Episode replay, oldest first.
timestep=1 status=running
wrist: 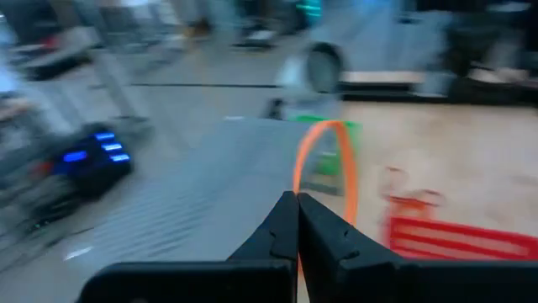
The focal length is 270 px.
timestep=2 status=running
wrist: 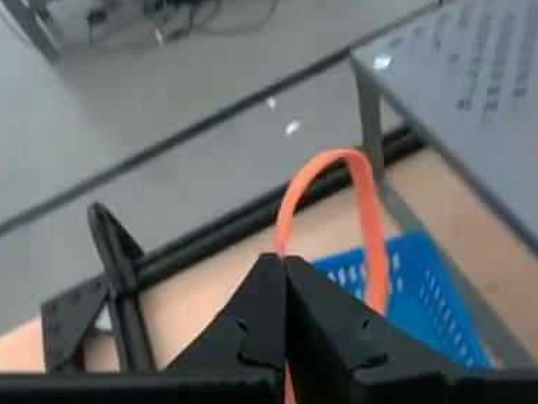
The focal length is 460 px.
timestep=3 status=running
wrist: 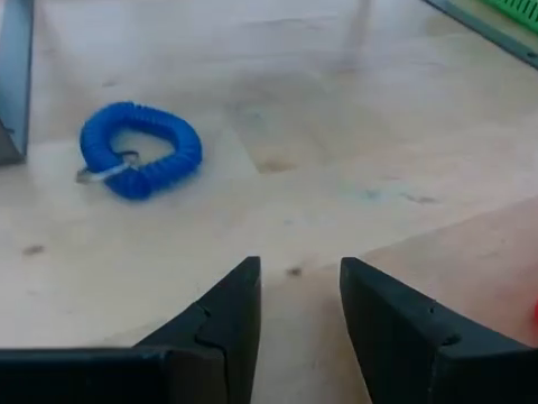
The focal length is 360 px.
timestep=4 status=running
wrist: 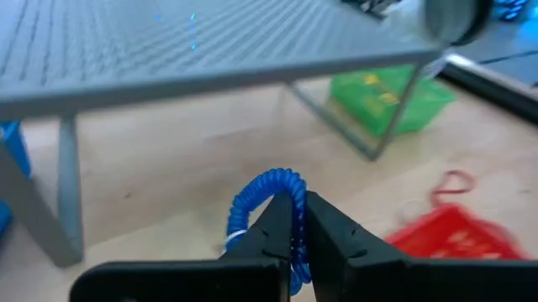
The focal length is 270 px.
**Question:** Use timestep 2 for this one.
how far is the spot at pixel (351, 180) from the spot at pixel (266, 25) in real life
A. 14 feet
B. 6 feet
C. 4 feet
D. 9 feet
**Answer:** B

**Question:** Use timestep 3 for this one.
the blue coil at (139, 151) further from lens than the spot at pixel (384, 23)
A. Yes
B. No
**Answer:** B

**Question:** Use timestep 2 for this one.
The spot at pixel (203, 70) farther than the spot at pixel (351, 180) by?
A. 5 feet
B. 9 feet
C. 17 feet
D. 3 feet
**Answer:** A

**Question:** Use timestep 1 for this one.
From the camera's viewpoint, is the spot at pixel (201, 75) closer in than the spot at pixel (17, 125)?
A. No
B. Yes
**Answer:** A

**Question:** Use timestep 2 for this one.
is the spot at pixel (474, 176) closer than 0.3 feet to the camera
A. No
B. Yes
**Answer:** A

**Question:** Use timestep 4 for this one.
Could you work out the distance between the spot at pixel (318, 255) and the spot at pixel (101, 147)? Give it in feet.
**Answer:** 1 foot

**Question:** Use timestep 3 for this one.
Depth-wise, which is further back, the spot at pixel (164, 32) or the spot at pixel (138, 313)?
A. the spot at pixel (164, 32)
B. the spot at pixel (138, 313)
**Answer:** A

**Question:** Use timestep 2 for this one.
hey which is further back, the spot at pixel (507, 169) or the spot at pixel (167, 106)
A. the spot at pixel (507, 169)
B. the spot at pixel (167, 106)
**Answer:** B

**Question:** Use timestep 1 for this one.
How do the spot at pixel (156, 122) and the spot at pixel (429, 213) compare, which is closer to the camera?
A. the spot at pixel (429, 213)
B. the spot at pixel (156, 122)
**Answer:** A

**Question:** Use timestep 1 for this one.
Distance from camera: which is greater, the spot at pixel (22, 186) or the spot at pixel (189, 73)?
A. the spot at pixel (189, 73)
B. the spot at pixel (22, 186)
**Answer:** A

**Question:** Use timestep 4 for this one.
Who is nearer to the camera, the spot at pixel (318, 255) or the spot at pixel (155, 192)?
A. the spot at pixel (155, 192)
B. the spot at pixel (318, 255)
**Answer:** B

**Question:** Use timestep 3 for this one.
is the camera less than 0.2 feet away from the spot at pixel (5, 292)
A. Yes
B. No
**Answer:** B

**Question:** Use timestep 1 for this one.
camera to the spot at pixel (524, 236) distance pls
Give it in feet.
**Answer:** 1 foot

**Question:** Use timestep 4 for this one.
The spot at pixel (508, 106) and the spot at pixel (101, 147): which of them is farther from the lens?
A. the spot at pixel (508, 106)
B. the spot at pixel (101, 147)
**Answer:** A

